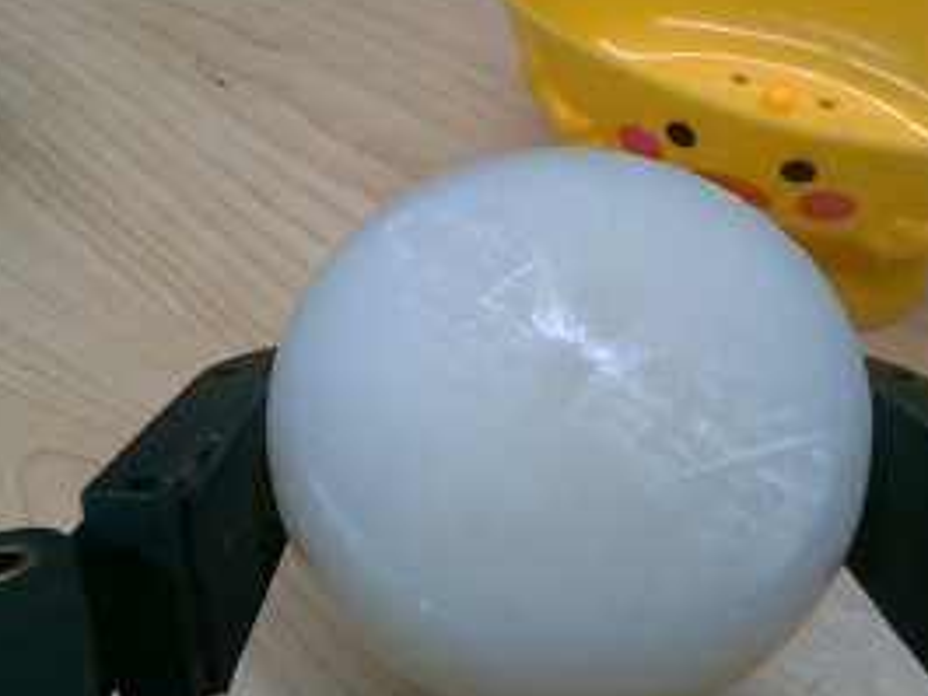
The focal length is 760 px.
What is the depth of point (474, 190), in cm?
8.1
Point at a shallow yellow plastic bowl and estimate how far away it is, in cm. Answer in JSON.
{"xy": [901, 92], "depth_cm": 17.0}
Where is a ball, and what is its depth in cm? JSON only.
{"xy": [569, 403], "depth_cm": 7.1}
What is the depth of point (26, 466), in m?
0.162
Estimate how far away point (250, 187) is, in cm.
20.1
